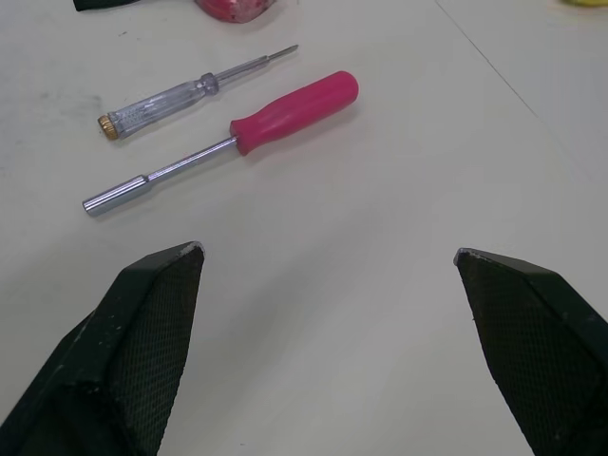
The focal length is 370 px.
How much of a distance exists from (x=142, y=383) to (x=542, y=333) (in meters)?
0.072

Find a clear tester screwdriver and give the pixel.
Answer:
[196, 93]

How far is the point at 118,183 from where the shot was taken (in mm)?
202

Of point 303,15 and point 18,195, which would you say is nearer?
point 18,195

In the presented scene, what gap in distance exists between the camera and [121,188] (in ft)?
0.647

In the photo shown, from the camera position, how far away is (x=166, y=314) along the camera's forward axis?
0.245ft

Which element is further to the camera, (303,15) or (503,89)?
(503,89)

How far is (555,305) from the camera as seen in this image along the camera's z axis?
6.5cm

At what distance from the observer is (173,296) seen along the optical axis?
0.079 metres

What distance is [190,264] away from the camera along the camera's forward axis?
0.299 ft

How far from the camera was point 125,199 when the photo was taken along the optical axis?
200 mm

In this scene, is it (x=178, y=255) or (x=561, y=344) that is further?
(x=178, y=255)

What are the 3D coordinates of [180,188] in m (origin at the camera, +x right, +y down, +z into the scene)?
(-0.069, -0.024, 0.209)

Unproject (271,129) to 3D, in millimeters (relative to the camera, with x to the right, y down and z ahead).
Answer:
(-19, -60, 218)

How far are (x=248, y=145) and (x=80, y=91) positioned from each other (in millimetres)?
98

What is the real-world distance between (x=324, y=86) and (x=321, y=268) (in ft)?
0.363

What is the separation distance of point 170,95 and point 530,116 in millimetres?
274

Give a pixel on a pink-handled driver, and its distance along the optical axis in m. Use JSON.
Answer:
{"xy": [237, 136], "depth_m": 0.215}

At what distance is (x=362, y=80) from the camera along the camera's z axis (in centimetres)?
25.5
